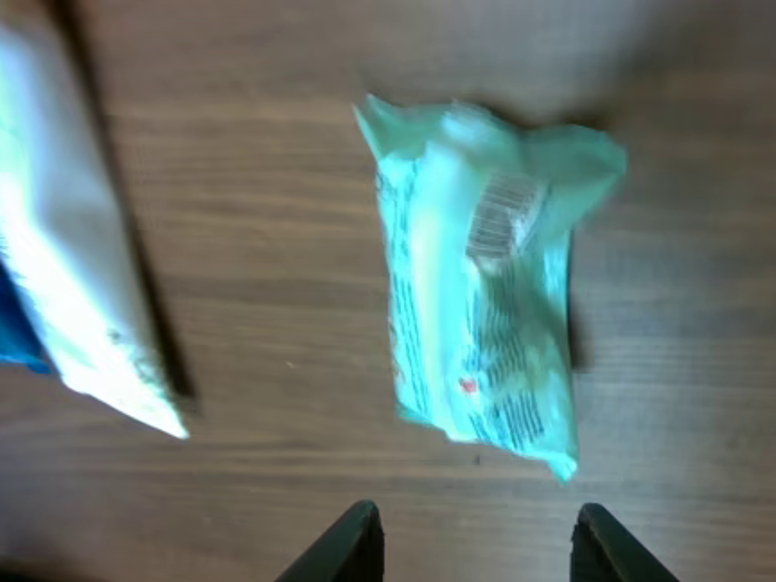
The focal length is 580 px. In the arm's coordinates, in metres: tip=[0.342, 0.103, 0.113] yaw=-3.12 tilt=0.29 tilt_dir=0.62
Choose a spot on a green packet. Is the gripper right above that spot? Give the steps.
Green packet: at (489, 187)
Spot straight below the gripper: (559, 245)
Offset right in the image ≈ -0.021 m
Offset up in the image ≈ 0.020 m
Image right, in the arm's axes = (cos(yaw), sin(yaw)) = (cos(-3.12), sin(-3.12)) = (-1.000, -0.022)
Image up, in the arm's axes = (-sin(yaw), cos(yaw)) = (0.022, -1.000)
Move = offset right × image right + offset up × image up = -0.021 × (-1.000, -0.022) + 0.020 × (0.022, -1.000) = (0.021, -0.020) m
New position = tip + move = (0.342, 0.103) + (0.021, -0.020) = (0.363, 0.083) m
Length of the move = √(0.021² + (-0.020)²) = 0.029 m
Lined up (within 0.02 m)? 0.029 ≥ 0.02, so no
